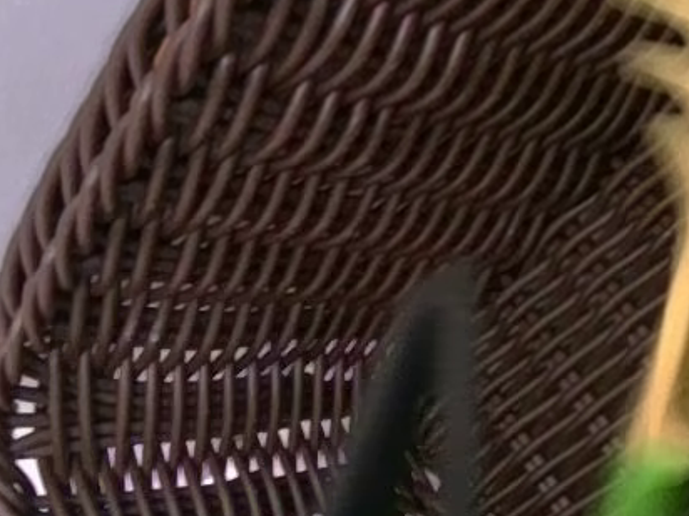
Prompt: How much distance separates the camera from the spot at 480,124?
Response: approximately 20.1 cm

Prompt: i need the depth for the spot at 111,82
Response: approximately 17.8 cm

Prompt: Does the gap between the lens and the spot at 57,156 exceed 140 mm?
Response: yes

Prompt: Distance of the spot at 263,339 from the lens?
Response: approximately 23.9 cm

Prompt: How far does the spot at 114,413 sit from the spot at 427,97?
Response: approximately 9.7 cm

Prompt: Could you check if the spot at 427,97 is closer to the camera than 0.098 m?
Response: no

